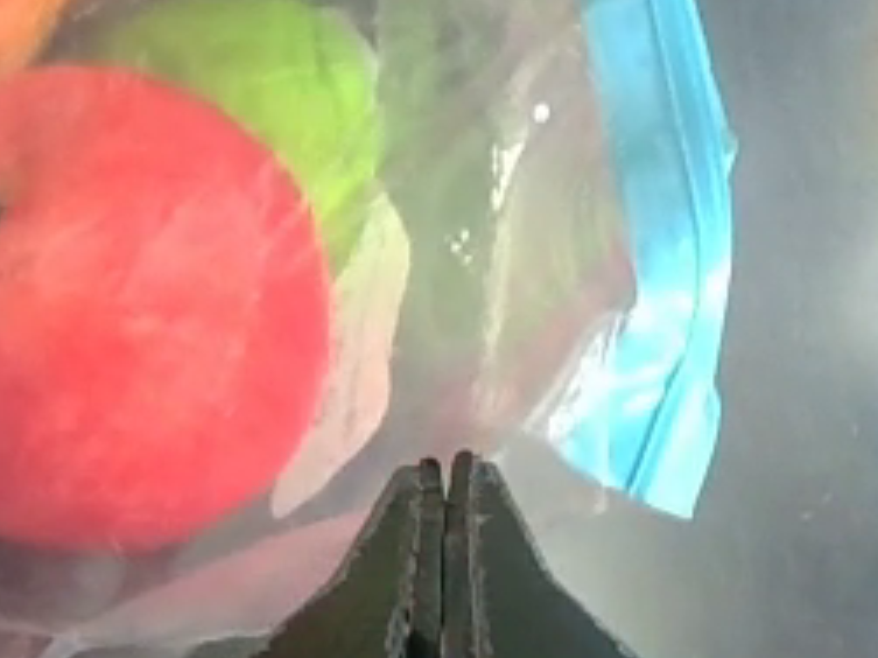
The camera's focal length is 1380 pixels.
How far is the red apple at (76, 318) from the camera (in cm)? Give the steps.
True size ≈ 7.5 cm
Edge pixels: (76, 68), (76, 547)
Size in pixels = 547 - 68 = 479 px
Depth = focal length × true size / size in pixels = 1380 × 7.5 / 479 = 21.6 cm
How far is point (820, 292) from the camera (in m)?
0.69
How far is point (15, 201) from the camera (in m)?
0.21
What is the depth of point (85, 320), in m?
0.20
